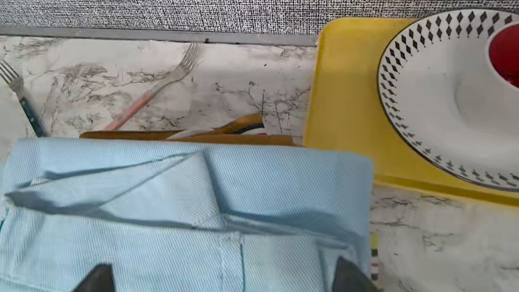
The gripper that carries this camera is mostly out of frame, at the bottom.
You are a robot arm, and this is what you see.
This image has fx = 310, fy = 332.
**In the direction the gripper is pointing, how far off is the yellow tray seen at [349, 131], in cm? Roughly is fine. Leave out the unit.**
27

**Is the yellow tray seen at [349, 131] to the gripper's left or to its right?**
right

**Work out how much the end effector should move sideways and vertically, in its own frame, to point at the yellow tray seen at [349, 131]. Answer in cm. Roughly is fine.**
right: 15; down: 11

